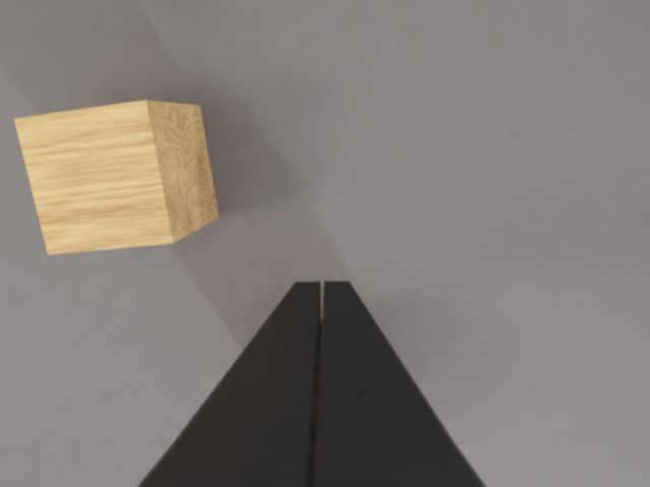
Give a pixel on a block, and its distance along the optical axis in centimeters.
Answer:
(118,175), 12.8 centimeters

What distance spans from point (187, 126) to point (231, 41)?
0.031 m

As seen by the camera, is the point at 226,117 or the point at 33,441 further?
the point at 33,441

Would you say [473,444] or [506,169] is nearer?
[506,169]

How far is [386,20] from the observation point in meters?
0.146

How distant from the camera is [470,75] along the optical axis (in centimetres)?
14.7

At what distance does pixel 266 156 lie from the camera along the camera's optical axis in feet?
0.524

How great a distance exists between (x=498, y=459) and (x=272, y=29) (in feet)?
0.533

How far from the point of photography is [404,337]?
16.8 cm

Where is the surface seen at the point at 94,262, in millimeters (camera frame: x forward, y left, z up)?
(176, 82, -7)

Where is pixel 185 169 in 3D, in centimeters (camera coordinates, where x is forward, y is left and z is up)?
(14.3, 4.0, 2.1)

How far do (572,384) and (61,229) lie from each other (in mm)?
165

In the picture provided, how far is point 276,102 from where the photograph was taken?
15.5 centimetres

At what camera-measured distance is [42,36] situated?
0.159 metres

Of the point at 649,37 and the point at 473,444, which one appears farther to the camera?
the point at 473,444

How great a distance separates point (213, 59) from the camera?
15.5 centimetres

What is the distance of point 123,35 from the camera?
0.156 m

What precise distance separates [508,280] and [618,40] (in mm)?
76
